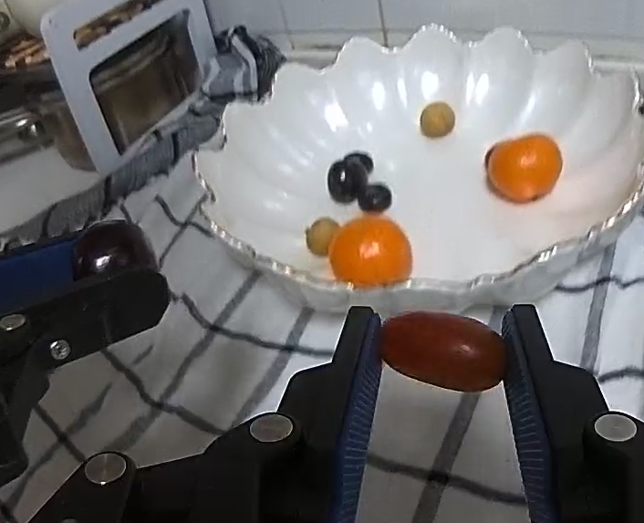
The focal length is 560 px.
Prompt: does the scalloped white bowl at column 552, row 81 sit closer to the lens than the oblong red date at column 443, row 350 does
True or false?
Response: False.

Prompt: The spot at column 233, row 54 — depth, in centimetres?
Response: 51.2

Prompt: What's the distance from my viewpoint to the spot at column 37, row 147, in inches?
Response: 24.7

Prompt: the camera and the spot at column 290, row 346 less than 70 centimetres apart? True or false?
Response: True.

